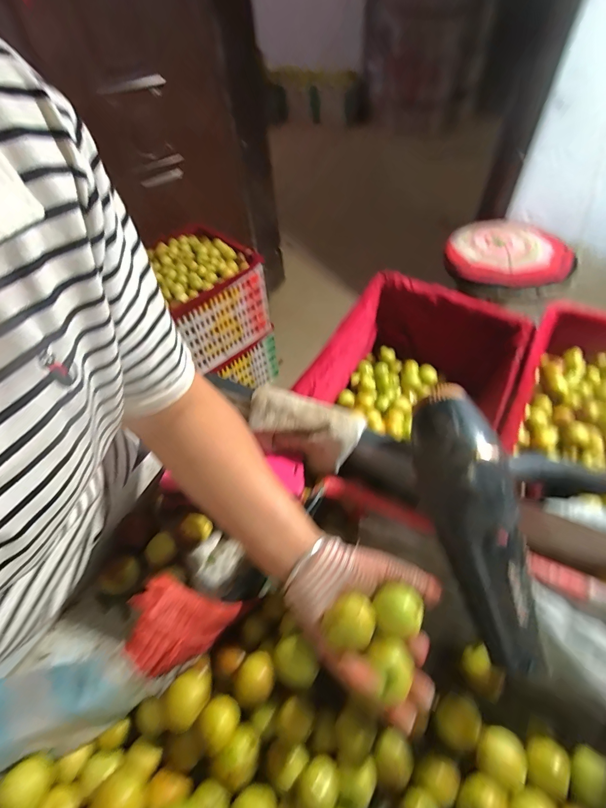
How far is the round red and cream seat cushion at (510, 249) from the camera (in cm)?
101.9
